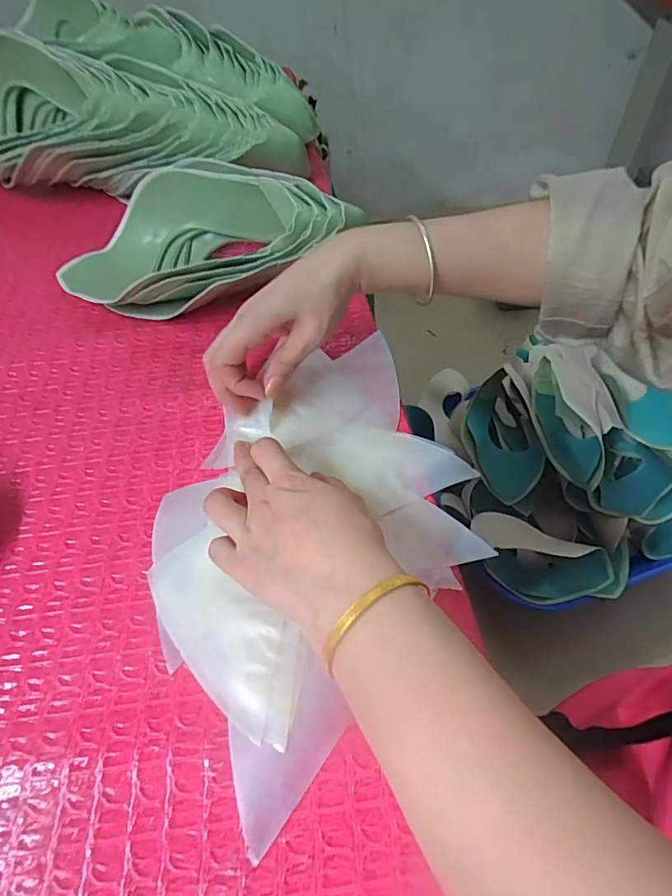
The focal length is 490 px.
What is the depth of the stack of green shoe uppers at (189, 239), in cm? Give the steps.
Opposite edges: (61, 289), (319, 188)
Physical size ≈ 24.0 cm
Size in the image = √((319 − 61)² + (289 − 188)²) = 277 px
Depth = focal length × physical size / size in the image = 490 × 24.0 / 277 = 42.5 cm
